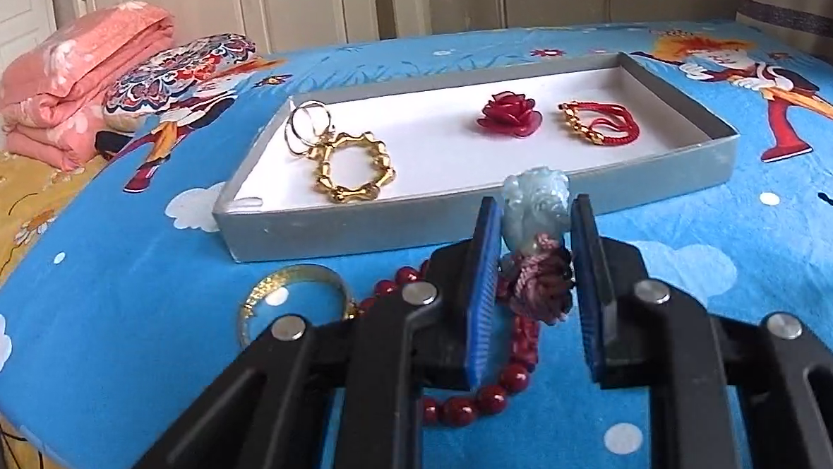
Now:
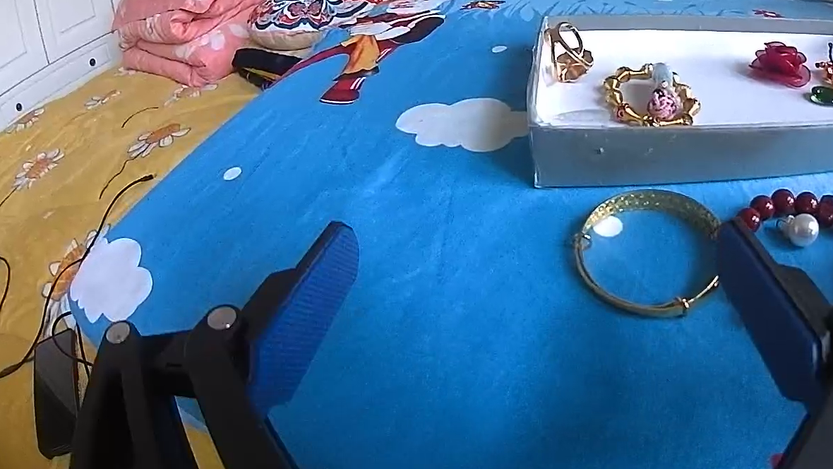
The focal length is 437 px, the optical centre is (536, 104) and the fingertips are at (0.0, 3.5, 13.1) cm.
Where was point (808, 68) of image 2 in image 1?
[541, 114]
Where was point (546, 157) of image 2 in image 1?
[237, 238]
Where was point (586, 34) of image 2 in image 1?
[335, 106]
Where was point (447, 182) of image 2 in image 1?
[181, 260]
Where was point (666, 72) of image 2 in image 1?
[374, 140]
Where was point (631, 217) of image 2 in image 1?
[296, 288]
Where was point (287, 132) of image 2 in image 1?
[96, 220]
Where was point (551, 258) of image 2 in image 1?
[229, 325]
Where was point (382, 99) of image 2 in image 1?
[164, 186]
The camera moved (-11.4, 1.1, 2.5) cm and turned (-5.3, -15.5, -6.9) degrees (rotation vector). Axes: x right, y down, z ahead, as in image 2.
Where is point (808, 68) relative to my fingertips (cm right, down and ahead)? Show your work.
Same point in image 1: (541, 114)
Lens distortion: too large to triangulate
Depth ~ 28.1 cm
Right of the camera ~ 20.4 cm
Down from the camera ~ -2.6 cm
Offset = (right, down, depth) - fingertips = (20.4, -2.6, 28.1) - (0.0, 3.5, 13.1) = (20.4, -6.1, 15.0) cm
Between the fingers? no
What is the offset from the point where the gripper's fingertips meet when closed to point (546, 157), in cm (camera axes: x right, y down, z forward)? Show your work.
Same point in image 1: (237, 238)
Lens distortion: too large to triangulate
Depth ~ 19.2 cm
Right of the camera = (x - centre x) * depth / focal length = (546 - 536) * 19.2 / 437 = 0.4 cm
Down from the camera = (y - centre y) * depth / focal length = (157 - 104) * 19.2 / 437 = 2.3 cm
Offset = (right, down, depth) - fingertips = (0.4, 2.3, 19.2) - (0.0, 3.5, 13.1) = (0.4, -1.2, 6.1) cm
Between the fingers? no
